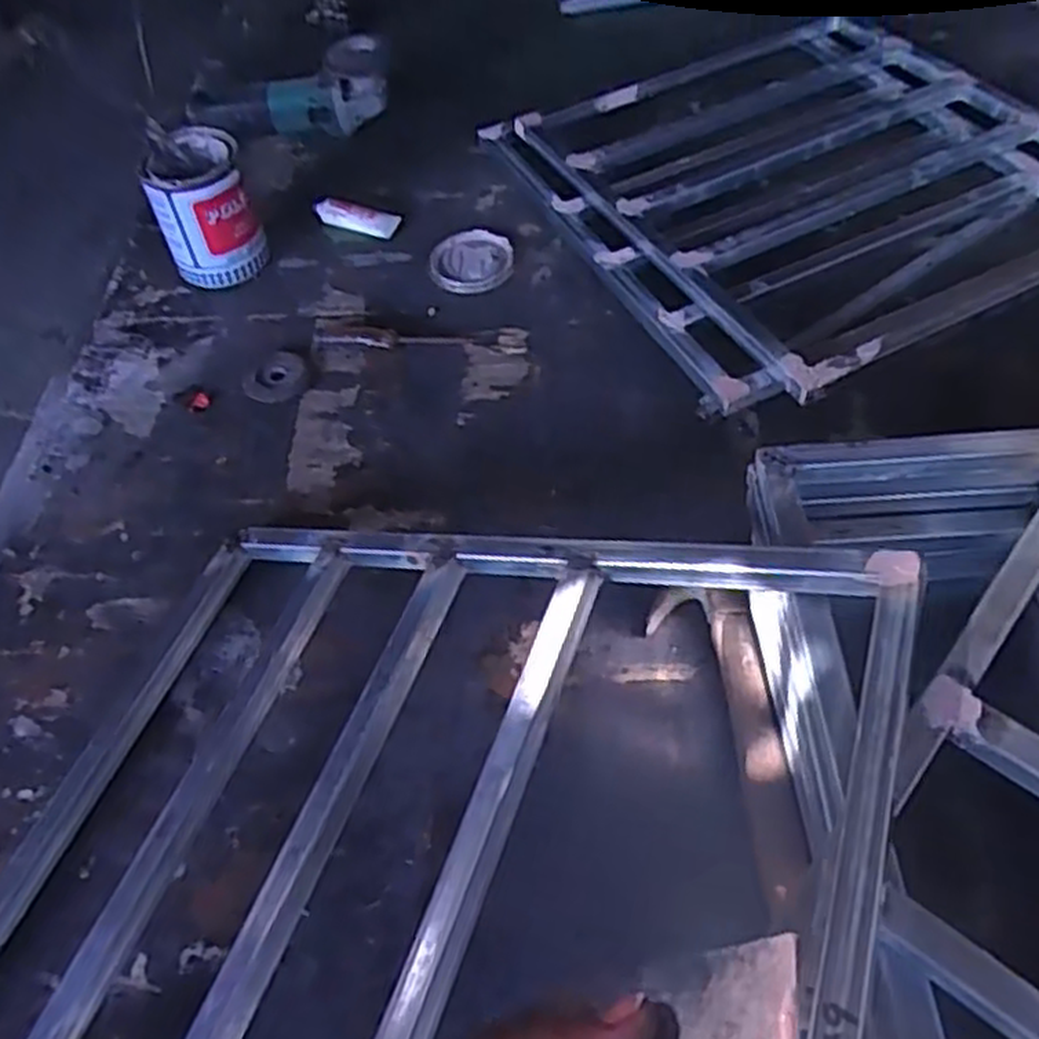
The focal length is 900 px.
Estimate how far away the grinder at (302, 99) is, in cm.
112.8
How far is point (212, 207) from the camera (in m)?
0.92
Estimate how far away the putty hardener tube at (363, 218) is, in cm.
103.4
